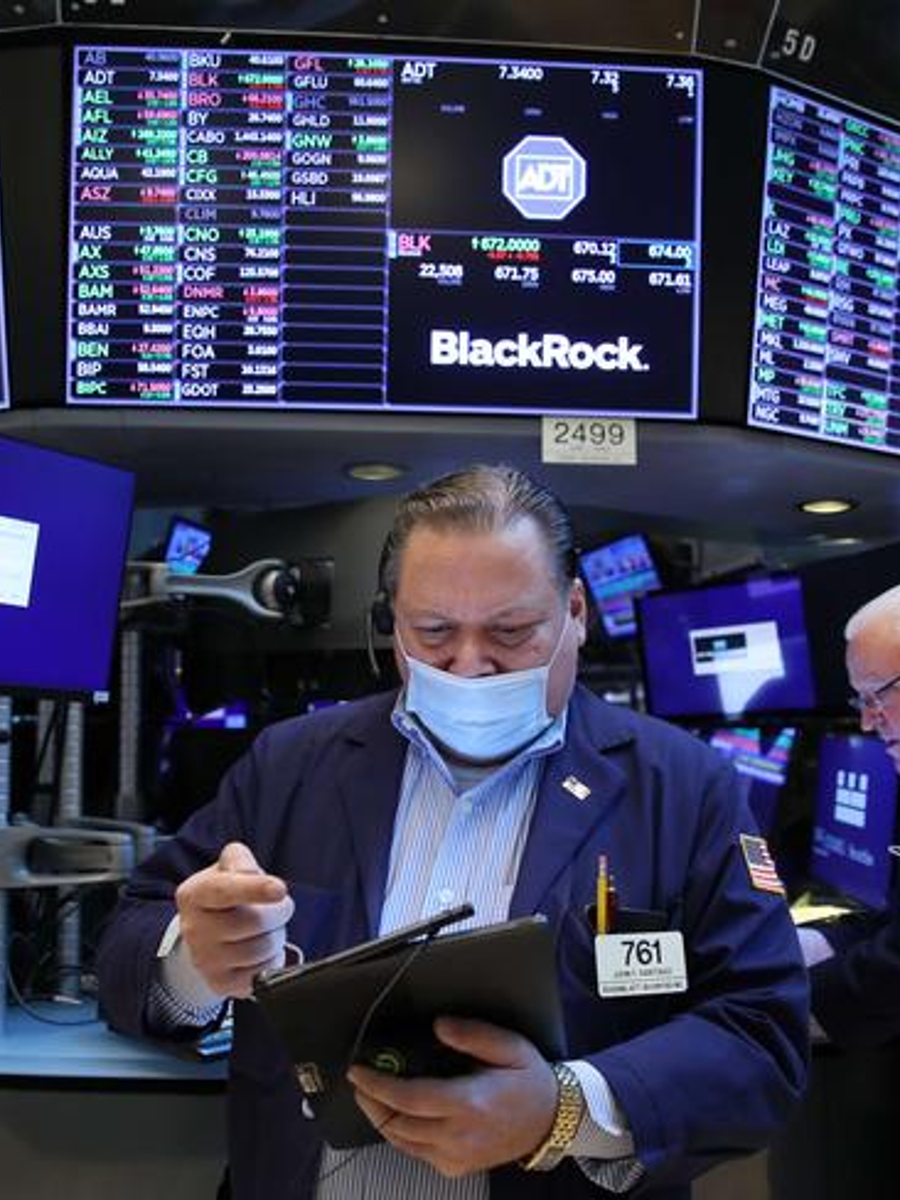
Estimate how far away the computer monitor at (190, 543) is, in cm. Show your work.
Opposite edges: (186, 518), (186, 576)
Actual size ≈ 15.4 cm
Size in pixels = 576 - 518 = 58 px
Focal length ≈ 1220 px
Depth = focal length × actual size / size in pixels = 1220 × 15.4 / 58 = 323.9 cm
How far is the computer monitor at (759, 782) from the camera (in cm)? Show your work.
Opposite edges: (761, 728), (761, 831)
Actual size ≈ 27.6 cm
Size in pixels = 831 - 728 = 103 px
Depth = focal length × actual size / size in pixels = 1220 × 27.6 / 103 = 326.9 cm
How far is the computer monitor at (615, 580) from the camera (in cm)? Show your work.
Opposite edges: (604, 544), (635, 632)
Actual size ≈ 31.7 cm
Size in pixels = √((635 - 604)² + (632 - 544)²) = 93 px
Depth = focal length × actual size / size in pixels = 1220 × 31.7 / 93 = 415.8 cm
